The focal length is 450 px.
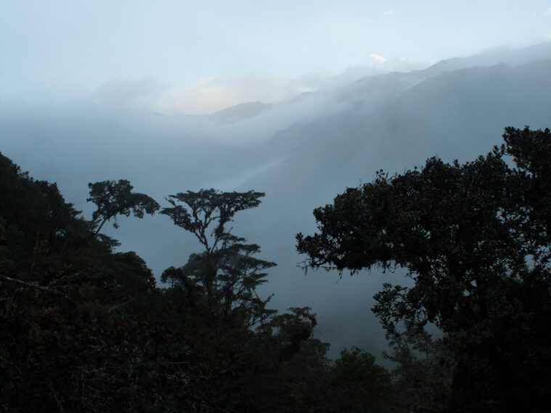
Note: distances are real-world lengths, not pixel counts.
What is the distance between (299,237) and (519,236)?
208 inches

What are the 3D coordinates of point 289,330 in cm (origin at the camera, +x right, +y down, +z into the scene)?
(88, 788, 2843)

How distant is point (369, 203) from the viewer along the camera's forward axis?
37.5 ft

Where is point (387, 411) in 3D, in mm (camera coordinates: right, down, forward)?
(5014, 9198, 19921)

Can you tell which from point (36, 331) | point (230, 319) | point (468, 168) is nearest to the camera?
point (36, 331)

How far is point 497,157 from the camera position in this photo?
10.8 metres

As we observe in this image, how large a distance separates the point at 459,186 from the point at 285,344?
18.7m

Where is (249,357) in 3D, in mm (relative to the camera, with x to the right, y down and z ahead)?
(-916, 5413, 15915)

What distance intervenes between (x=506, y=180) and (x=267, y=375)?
406 inches

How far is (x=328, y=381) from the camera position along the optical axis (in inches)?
883

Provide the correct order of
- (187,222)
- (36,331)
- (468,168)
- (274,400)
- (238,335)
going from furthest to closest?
1. (187,222)
2. (238,335)
3. (274,400)
4. (468,168)
5. (36,331)

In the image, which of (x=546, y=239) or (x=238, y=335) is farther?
(x=238, y=335)

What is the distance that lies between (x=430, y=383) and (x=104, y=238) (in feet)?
83.9

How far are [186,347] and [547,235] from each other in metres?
8.01

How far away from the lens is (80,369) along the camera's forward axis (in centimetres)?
477

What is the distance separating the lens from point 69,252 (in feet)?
72.9

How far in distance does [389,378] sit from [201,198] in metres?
16.0

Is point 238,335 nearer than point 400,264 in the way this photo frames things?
No

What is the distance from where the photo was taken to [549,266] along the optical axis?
910 cm

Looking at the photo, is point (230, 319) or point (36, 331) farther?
point (230, 319)

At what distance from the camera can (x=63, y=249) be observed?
2216 centimetres

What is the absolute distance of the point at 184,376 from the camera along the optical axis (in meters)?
4.53

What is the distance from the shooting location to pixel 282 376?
56.2 ft
